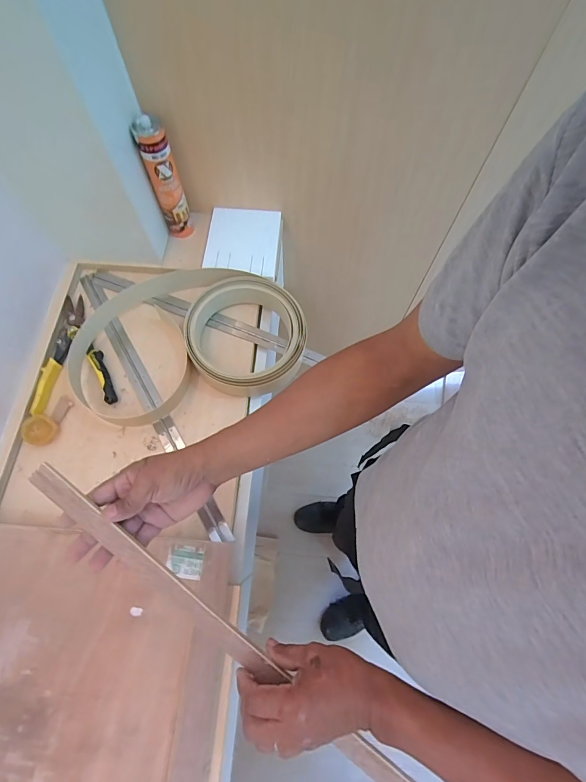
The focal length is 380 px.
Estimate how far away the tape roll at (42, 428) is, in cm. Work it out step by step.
Edge pixels: (20, 430), (59, 430)
True size ≈ 6.5 cm
Size in pixels = 59 − 20 = 39 px
Depth = focal length × true size / size in pixels = 380 × 6.5 / 39 = 63.3 cm
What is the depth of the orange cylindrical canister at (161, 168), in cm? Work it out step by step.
Edge pixels: (141, 115), (188, 236)
True size ≈ 23.7 cm
Size in pixels = √((188 − 141)² + (236 − 115)²) = 130 px
Depth = focal length × true size / size in pixels = 380 × 23.7 / 130 = 69.3 cm
